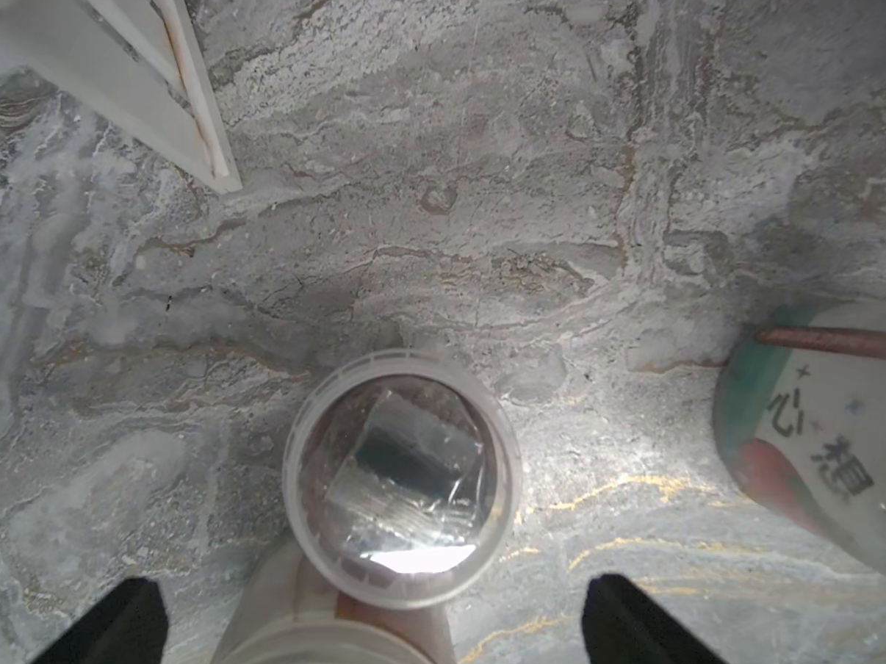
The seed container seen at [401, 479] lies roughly 51mm from the fingertips.
